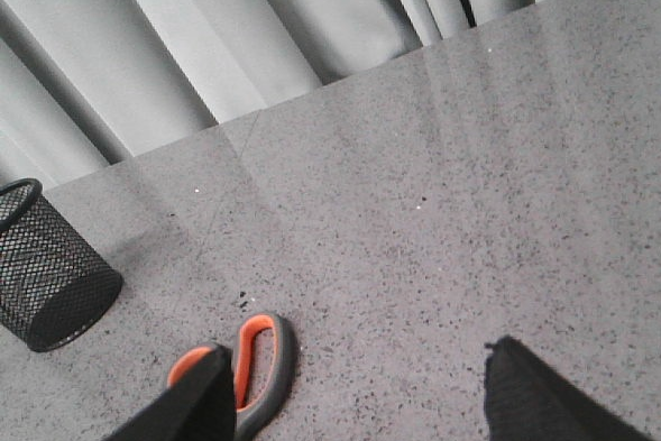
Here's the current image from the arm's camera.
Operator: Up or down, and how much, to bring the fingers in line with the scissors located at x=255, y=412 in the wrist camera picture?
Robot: 0.10 metres down
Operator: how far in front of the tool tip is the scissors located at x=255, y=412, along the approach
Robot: 0.12 metres
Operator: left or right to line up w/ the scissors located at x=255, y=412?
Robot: Left
